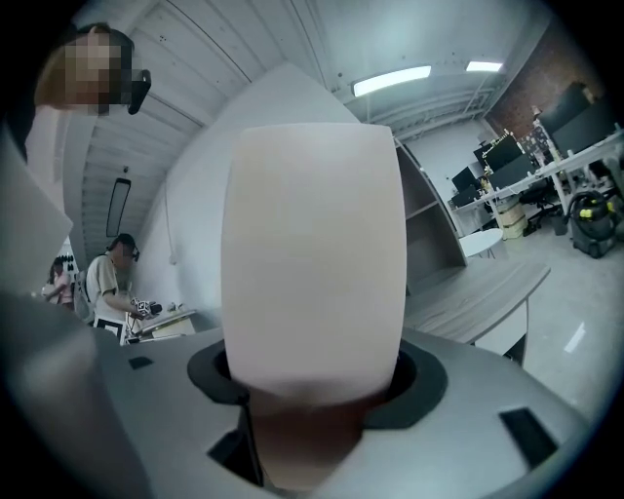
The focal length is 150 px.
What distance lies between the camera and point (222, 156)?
971 millimetres

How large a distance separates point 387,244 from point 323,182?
33 mm

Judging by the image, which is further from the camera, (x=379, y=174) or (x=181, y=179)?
(x=181, y=179)

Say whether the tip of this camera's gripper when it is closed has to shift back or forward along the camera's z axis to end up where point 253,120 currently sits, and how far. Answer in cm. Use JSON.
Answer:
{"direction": "forward", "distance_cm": 78.7}

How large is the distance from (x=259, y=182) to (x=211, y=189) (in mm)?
1308

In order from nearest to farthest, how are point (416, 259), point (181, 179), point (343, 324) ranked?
point (343, 324), point (416, 259), point (181, 179)

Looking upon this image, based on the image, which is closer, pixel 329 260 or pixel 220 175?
pixel 329 260

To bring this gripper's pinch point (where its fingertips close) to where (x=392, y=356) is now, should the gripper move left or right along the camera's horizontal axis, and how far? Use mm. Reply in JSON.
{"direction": "right", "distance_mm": 40}

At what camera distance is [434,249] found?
0.549m

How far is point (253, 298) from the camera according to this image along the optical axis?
1.99 inches

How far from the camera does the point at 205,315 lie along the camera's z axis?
1020 mm

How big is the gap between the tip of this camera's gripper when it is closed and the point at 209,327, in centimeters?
139.3

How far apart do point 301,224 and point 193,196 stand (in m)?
1.552

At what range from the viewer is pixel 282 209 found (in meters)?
0.052

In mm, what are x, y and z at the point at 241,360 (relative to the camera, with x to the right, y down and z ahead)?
(-30, 47, 50)

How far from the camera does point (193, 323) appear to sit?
3.569ft

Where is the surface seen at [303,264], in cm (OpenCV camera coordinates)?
(-0.3, 0.5, 5.1)

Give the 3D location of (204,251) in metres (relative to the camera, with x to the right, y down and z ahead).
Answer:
(-0.846, 0.023, 1.006)

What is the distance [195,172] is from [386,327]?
1.713m

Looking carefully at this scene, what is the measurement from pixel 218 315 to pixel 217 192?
935 mm

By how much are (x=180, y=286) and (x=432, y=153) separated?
5.078 metres

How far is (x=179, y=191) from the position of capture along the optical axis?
3.852 ft

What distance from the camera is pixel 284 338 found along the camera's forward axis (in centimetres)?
5.0

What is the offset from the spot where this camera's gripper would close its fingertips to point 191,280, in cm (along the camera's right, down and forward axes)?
(-105.3, 22.2, 96.5)

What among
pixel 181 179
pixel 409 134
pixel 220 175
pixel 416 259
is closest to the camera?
pixel 416 259

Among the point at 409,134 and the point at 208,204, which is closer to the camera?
the point at 208,204

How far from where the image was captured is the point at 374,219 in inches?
2.02
